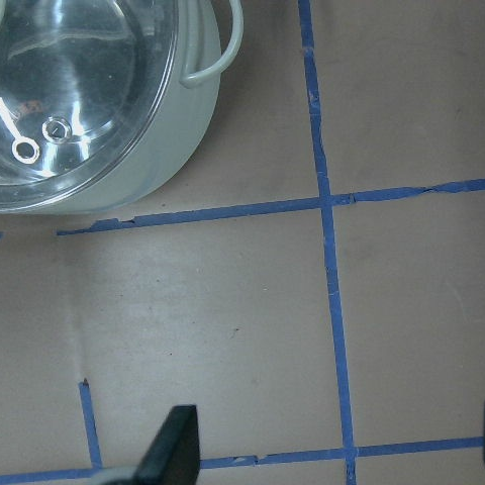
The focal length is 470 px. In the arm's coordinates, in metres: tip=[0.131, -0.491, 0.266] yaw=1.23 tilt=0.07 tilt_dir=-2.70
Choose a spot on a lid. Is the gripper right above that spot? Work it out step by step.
Lid: pixel (73, 71)
Where the gripper would land: (331, 291)
Gap right in the picture ≈ -0.195 m
Gap up in the picture ≈ 0.183 m
Picture right, in the arm's axes = (cos(yaw), sin(yaw)) = (cos(1.23), sin(1.23)) = (0.334, 0.942)
Picture up, in the arm's axes = (-sin(yaw), cos(yaw)) = (-0.942, 0.334)
Move = gap right × picture right + gap up × picture up = -0.195 × (0.334, 0.942) + 0.183 × (-0.942, 0.334) = (-0.238, -0.123) m
Goal = tip + move = (0.131, -0.491) + (-0.238, -0.123) = (-0.107, -0.614) m
Length of the move = √((-0.238)² + (-0.123)²) = 0.268 m
Lined up (within 0.02 m)? 0.268 ≥ 0.02, so no
